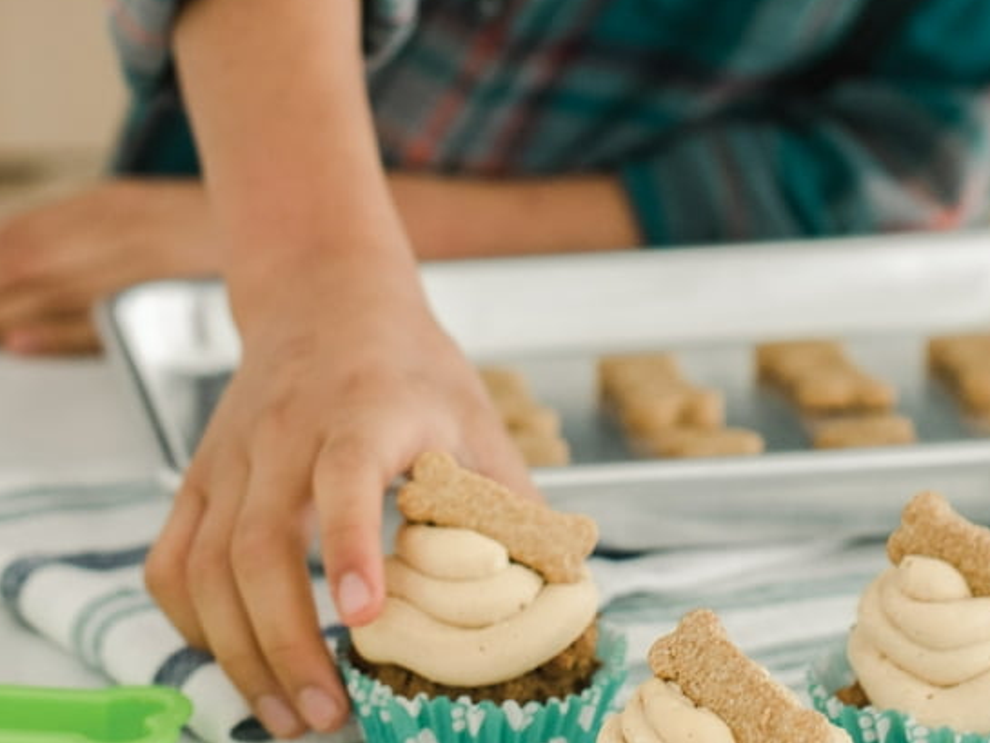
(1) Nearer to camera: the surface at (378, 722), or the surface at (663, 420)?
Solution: surface at (378, 722)
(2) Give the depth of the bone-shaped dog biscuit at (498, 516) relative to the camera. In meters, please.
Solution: 0.863
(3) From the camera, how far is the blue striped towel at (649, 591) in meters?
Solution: 0.968
